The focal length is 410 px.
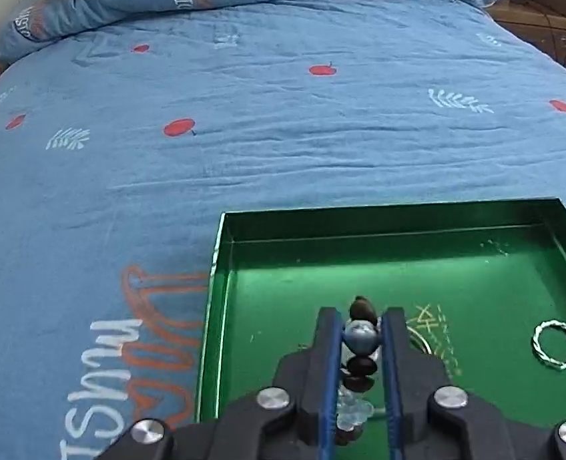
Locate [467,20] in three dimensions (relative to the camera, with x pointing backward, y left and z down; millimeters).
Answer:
(-865, -449, -537)

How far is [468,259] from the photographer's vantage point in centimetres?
31.3

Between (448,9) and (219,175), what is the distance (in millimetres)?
906

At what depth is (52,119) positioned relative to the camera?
591 millimetres

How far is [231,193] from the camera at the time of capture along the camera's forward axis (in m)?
0.404

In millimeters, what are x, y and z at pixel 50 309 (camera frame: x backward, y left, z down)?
(-316, 208, 70)

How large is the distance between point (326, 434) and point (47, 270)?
0.366m

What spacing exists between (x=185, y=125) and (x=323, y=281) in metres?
0.313

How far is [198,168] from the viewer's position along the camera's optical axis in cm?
44.1

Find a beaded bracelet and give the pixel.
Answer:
[360, 342]

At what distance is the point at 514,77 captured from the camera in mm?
589

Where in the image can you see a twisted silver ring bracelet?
(556, 346)

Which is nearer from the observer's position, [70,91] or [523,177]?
[523,177]

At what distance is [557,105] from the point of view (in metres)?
0.515

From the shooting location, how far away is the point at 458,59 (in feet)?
2.139

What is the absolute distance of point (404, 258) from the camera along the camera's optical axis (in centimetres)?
32.0

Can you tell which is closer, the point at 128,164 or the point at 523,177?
the point at 523,177

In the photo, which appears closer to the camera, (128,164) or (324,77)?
(128,164)

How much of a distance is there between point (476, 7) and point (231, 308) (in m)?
1.215
